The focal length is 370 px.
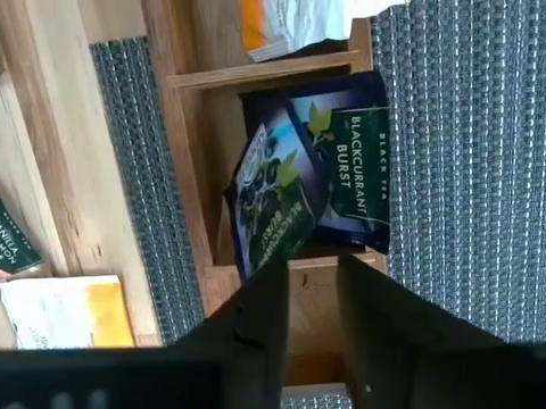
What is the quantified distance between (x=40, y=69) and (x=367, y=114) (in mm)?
166

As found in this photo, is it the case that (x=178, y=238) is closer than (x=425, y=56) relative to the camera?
No

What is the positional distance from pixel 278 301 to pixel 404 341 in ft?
0.084

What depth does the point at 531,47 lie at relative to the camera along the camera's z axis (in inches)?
6.54

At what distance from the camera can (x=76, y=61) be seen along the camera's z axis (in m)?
0.184

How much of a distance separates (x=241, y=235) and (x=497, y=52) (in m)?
0.145

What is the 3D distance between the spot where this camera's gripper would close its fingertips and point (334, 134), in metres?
0.050

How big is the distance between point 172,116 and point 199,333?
9.8 centimetres

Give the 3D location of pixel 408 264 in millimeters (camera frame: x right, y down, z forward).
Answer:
(74, 33, 198)

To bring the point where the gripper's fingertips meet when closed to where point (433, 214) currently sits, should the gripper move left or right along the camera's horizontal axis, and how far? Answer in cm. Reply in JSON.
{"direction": "right", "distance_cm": 7.0}

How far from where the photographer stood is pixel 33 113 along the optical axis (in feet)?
0.632

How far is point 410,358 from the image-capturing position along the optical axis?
60 mm

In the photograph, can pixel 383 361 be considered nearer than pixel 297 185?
Yes

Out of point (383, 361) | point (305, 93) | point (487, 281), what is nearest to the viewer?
point (383, 361)

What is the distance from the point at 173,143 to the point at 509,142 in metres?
0.159

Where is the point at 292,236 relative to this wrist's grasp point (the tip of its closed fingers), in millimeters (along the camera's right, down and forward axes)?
(-6, -7, 31)

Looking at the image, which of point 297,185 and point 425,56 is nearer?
point 297,185

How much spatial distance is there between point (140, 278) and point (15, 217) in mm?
77

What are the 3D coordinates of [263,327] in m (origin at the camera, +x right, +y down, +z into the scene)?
(-0.002, 0.021, 0.064)

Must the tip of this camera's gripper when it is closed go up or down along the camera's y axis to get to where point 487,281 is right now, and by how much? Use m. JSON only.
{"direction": "down", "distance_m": 0.023}

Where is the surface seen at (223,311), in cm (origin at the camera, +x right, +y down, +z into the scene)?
(-0.9, 2.0, 6.9)

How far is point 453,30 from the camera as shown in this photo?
16.7 cm

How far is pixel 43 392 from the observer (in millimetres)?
36

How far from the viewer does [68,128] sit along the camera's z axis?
0.194 metres

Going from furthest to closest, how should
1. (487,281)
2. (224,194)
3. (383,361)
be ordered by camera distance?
(487,281)
(224,194)
(383,361)

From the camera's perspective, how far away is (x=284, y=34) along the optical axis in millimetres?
133

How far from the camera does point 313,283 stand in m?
0.196
